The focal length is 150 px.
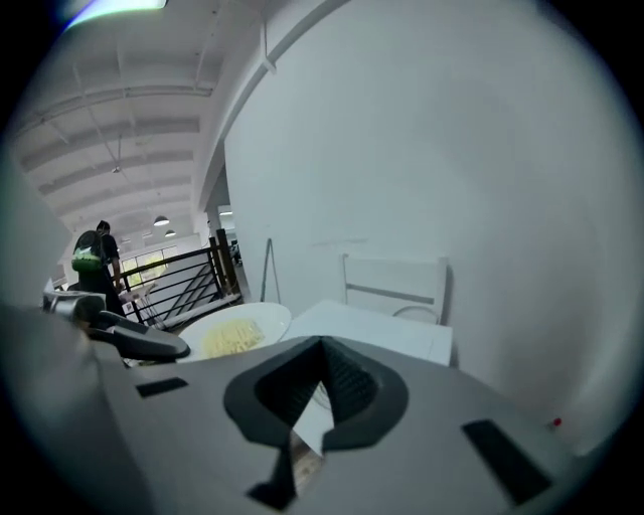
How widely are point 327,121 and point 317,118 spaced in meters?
0.063

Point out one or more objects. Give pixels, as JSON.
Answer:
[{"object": "plate", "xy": [270, 318]}, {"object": "person", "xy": [110, 248]}]

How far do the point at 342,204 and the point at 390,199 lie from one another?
0.563ft

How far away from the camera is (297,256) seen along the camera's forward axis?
0.768 metres

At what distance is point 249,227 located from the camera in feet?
3.707

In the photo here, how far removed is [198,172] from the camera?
6.757ft

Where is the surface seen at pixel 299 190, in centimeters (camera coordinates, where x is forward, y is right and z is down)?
(64.3, -10.7, -30.5)

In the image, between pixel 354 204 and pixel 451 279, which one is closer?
pixel 451 279

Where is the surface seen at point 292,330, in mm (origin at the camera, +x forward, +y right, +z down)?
(379, -82, 191)

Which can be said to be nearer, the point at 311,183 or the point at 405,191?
the point at 405,191

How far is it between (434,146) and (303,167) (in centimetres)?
48.9

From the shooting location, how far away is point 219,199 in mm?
2867

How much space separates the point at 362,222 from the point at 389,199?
0.114m

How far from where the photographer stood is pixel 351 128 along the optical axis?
405 millimetres

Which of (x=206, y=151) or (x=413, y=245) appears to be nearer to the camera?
(x=413, y=245)

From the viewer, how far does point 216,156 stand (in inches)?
56.22

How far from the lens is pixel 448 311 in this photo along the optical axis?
1.131 ft

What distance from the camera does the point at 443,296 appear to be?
33.4 cm
